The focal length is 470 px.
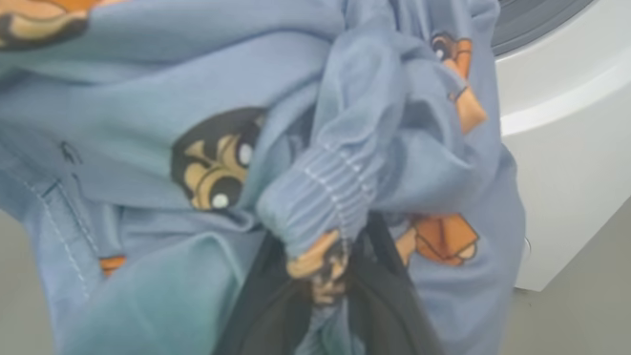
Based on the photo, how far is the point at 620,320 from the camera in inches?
23.63

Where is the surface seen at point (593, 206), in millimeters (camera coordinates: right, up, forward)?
(284, -31, 468)

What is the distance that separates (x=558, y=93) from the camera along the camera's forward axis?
1.284 ft

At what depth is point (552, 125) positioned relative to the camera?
402 mm

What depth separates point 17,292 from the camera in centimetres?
50.9

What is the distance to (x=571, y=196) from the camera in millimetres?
461

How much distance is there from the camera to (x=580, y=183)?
1.465ft

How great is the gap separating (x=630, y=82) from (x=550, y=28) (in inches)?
3.24

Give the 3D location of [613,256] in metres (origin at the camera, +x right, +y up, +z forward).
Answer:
(0.437, -0.117, 0.678)

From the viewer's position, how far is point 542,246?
0.519 m

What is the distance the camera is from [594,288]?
628 millimetres
